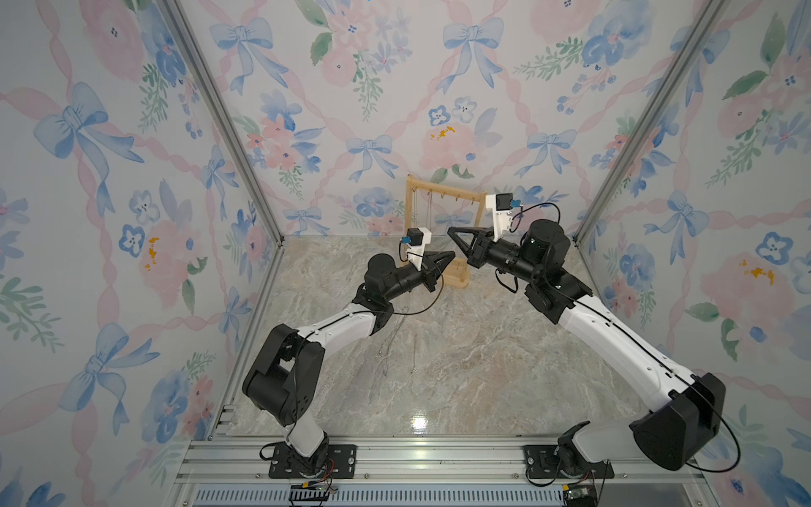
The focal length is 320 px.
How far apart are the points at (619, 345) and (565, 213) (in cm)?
83.7
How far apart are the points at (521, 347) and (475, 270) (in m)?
0.317
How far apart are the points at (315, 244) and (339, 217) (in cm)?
14.1
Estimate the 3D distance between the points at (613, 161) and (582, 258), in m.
0.378
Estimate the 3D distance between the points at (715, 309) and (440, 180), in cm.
79.3
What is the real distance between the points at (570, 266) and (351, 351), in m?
0.829
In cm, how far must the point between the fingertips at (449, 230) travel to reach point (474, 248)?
7.5
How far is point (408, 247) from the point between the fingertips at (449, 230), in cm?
9.5
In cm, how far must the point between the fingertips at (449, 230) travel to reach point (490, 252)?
10.7
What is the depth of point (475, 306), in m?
1.039
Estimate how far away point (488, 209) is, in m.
0.607
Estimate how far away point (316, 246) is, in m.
1.207
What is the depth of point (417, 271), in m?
0.721
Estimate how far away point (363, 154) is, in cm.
100.5
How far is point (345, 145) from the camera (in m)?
0.978
